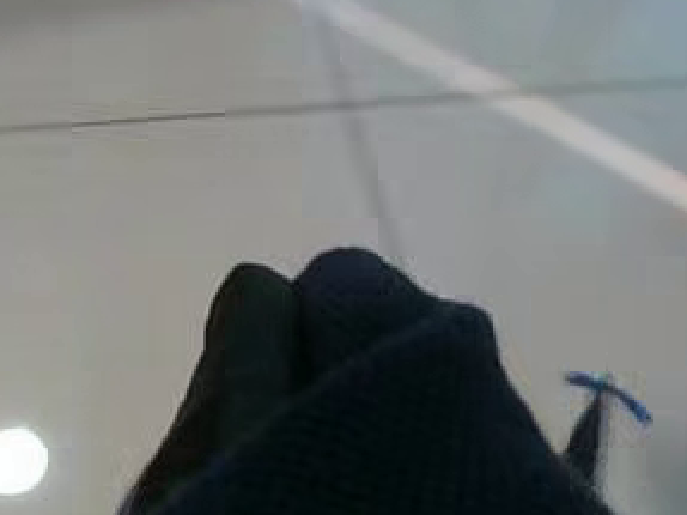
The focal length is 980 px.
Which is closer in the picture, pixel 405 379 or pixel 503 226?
pixel 405 379

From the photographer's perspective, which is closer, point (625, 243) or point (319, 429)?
point (319, 429)

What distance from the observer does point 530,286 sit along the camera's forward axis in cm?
98.1

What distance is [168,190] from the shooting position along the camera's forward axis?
991 millimetres

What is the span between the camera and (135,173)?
0.997 m

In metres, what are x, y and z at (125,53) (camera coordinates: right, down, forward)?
(-0.251, -0.235, 1.092)

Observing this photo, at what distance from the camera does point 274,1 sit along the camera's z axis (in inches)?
46.29

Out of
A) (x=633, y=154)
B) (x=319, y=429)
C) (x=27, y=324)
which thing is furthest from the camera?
(x=633, y=154)

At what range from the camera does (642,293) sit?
1005 millimetres

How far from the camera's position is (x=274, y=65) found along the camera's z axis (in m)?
1.110

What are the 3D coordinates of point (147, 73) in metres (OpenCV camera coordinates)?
(-0.223, -0.210, 1.079)

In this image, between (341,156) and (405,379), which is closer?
(405,379)

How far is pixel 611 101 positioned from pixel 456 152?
21.1cm

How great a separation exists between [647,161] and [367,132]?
0.310m

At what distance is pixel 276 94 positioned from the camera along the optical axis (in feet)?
3.562

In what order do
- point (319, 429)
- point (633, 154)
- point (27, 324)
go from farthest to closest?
1. point (633, 154)
2. point (27, 324)
3. point (319, 429)

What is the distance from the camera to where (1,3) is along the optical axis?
1.111 m

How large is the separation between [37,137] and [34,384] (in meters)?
0.288

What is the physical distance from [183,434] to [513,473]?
0.033m

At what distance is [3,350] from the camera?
0.869 meters

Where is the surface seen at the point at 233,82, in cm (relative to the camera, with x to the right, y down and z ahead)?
(-12.5, -19.9, 108.7)

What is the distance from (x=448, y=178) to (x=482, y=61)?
0.626ft
